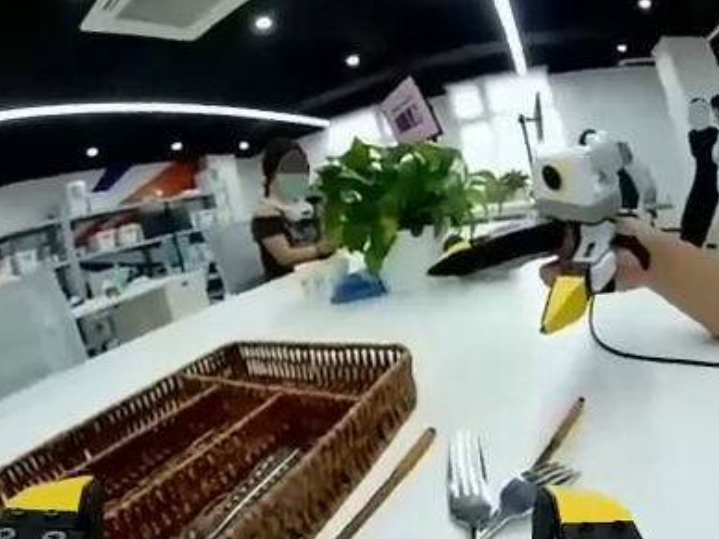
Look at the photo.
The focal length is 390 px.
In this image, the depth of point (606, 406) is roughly 26 cm.
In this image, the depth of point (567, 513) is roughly 8 cm.
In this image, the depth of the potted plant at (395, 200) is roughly 68 cm.
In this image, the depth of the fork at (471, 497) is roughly 20 cm.
